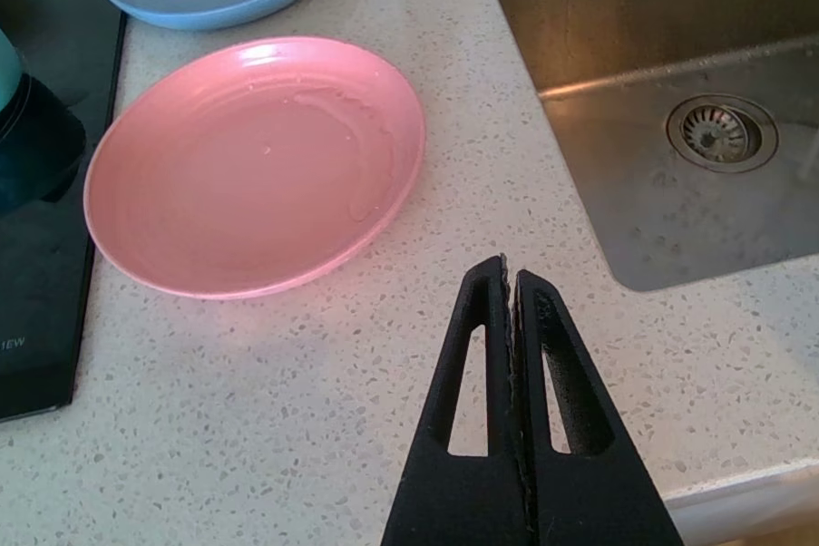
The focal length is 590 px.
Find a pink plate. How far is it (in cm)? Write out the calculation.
Pixel: (256, 165)
Endpoints: (93, 239), (418, 100)
Size in pixels = sqrt((418 - 93)**2 + (239 - 100)**2) = 353 px
Physical size ~ 19.8 cm
Distance from the camera = focal length * physical size / size in pixels = 590 * 19.8 / 353 = 33.1 cm
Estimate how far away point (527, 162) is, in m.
0.35
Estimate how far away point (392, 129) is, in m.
0.36
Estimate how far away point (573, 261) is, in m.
0.32
